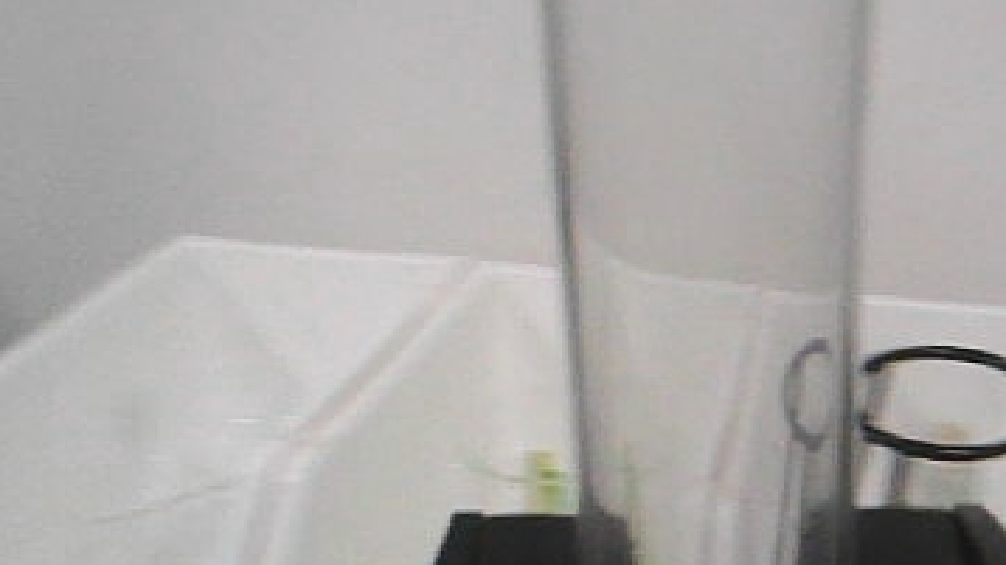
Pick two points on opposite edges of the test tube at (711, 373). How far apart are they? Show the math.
True span: about 2.0 cm
Edge pixels: (569, 373), (852, 373)
Span in pixels = 852 - 569 = 283 px
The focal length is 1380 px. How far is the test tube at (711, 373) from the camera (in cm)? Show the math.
Distance = focal length * true span / span in pixels = 1380 * 2.0 / 283 = 9.8 cm
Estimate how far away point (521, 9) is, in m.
0.68
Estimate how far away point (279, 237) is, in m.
0.74
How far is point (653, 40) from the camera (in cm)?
8.8
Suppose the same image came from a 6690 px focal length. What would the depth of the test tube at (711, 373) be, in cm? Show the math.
Distance = focal length * true span / span in pixels = 6690 * 2.0 / 283 = 47.3 cm
